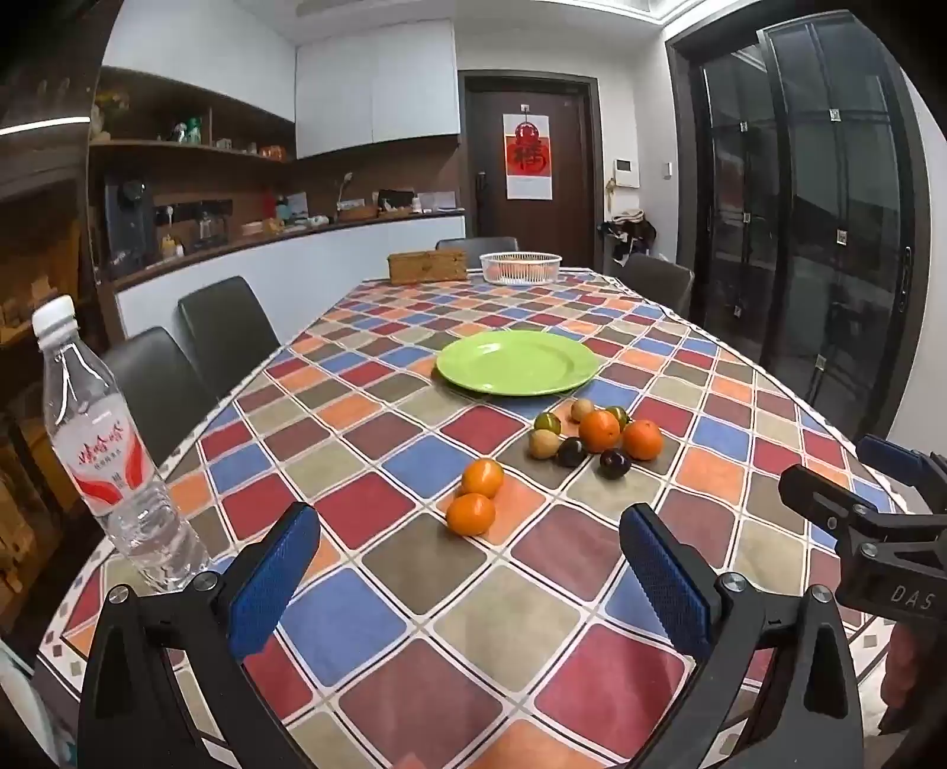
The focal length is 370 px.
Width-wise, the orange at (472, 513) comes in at 35 mm.
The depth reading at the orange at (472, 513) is 248 mm.
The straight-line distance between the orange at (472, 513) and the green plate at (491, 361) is 305 mm.
